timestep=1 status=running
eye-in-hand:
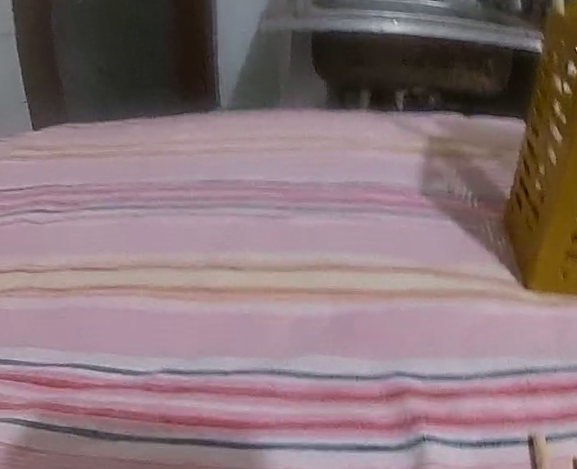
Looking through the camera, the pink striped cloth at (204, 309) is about 213 millimeters away.
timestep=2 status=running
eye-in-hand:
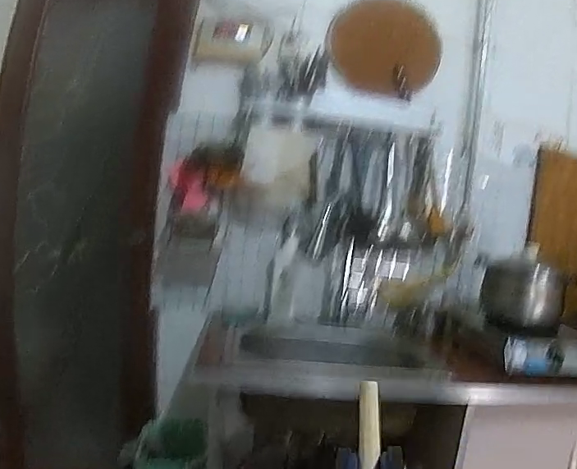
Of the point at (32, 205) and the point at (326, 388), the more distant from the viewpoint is the point at (32, 205).
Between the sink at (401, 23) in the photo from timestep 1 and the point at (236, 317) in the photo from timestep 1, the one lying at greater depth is the sink at (401, 23) in the photo from timestep 1.
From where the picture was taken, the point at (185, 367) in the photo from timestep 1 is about 187 millimeters away.
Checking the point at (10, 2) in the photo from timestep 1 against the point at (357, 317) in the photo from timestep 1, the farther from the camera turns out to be the point at (10, 2) in the photo from timestep 1.
